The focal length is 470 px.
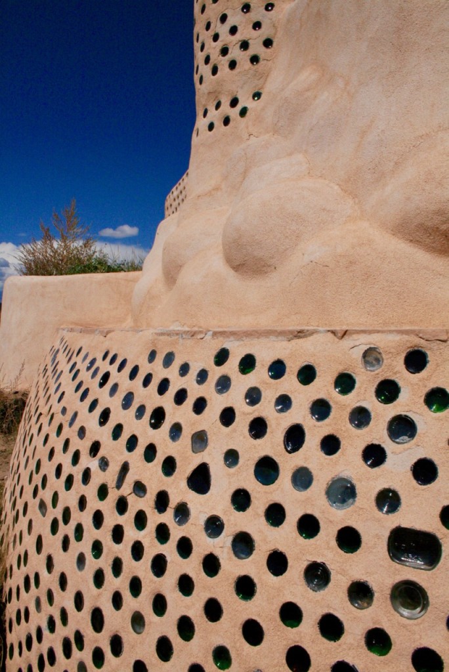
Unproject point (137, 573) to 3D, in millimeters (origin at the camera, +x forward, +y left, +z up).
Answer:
(1816, 334, -913)

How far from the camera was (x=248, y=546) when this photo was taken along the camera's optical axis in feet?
5.25

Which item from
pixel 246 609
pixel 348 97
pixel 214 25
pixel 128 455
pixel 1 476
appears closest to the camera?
pixel 246 609

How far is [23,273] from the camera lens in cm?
876

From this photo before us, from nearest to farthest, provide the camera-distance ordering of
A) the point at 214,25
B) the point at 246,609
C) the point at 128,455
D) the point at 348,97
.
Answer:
the point at 246,609
the point at 128,455
the point at 348,97
the point at 214,25

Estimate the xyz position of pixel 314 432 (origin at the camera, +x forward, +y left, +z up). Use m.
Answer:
(1.62, -0.31, -0.33)

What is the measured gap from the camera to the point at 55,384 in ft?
9.59

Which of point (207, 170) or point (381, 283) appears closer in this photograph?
point (381, 283)

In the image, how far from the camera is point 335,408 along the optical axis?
163 centimetres

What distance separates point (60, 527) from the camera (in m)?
2.19

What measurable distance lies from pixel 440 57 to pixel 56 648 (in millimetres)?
3202

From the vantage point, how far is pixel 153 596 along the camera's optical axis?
5.74ft

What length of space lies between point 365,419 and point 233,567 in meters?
0.67

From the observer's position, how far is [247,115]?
11.3ft

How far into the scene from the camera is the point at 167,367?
2.17 metres

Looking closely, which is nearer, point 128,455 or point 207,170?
point 128,455

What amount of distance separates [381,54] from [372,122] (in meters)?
0.35

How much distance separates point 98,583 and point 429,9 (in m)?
3.01

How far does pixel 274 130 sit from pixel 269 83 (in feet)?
1.56

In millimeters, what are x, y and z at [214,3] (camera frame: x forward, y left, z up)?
(3561, 72, 2500)

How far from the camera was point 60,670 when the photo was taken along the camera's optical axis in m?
2.01

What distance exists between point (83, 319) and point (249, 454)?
4.30 metres

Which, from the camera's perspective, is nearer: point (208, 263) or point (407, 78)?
point (407, 78)
